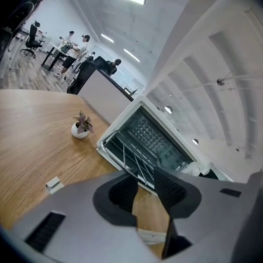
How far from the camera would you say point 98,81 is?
520 mm

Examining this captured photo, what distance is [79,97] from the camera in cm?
51.0

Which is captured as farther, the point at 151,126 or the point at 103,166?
the point at 151,126

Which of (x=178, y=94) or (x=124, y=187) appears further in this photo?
(x=178, y=94)

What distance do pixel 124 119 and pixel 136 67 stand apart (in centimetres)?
510.8

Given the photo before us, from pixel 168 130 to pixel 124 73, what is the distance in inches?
205.34

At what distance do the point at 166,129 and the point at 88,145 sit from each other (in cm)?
29.5

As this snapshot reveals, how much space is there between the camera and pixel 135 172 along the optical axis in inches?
3.83

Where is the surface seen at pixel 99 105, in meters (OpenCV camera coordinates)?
(-0.248, -0.199, 0.566)

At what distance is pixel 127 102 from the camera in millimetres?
551

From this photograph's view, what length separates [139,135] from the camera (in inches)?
20.32

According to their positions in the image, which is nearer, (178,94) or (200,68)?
(200,68)

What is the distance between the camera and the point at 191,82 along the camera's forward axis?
8.048 feet

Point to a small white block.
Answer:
[53,184]

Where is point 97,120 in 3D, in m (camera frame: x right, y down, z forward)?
(-0.220, -0.066, 0.487)

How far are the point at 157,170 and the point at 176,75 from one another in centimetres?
439.5

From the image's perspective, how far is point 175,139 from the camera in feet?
0.81

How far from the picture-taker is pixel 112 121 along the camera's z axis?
59.4 cm
